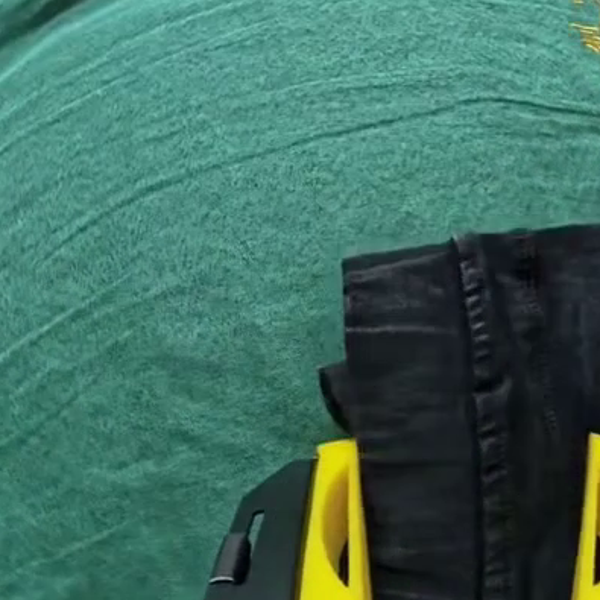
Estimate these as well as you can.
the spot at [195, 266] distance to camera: 0.29 m
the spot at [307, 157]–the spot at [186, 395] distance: 0.17 m
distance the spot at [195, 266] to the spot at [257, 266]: 0.04 m
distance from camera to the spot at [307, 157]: 0.30 m
